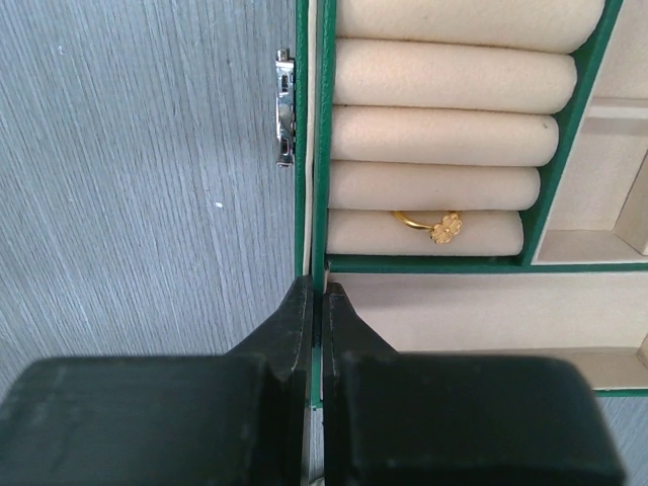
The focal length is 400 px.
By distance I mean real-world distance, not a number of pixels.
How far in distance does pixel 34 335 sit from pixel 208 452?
274 millimetres

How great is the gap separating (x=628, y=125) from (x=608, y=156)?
0.045ft

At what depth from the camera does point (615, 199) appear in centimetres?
17.5

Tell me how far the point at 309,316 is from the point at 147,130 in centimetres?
12.8

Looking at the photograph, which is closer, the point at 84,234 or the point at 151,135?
the point at 151,135

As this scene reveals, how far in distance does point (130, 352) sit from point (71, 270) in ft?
0.219

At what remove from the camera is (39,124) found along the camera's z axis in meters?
0.176

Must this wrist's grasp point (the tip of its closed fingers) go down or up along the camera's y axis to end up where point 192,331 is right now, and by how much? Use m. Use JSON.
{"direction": "down", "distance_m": 0.037}

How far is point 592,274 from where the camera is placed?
182mm

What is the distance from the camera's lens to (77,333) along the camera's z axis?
242 mm

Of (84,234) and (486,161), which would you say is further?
(84,234)

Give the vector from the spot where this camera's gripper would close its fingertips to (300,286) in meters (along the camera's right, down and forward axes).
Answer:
(-0.006, -0.003, -0.015)

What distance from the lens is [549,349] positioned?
0.200 m

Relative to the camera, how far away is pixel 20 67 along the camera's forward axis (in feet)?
0.538

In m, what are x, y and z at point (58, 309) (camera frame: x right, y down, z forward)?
(-0.157, 0.039, 0.231)

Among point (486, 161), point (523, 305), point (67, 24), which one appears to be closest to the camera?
point (486, 161)

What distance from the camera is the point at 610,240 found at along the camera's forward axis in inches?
6.87

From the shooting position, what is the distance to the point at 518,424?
3.1 cm

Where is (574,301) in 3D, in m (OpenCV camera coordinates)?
(0.119, 0.028, 0.188)

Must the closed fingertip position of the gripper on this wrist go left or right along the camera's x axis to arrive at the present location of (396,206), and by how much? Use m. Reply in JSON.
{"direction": "right", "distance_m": 0.028}

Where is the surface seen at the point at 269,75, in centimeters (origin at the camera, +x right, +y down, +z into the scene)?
(-2.4, -7.2, 17.1)

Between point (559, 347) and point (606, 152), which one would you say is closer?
point (606, 152)

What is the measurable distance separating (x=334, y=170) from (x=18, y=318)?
0.222 meters

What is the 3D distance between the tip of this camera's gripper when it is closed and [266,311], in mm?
99

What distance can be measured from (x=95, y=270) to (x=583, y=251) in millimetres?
244

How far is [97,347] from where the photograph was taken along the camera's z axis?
0.815 feet

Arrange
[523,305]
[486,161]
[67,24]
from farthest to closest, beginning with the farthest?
[523,305] → [67,24] → [486,161]
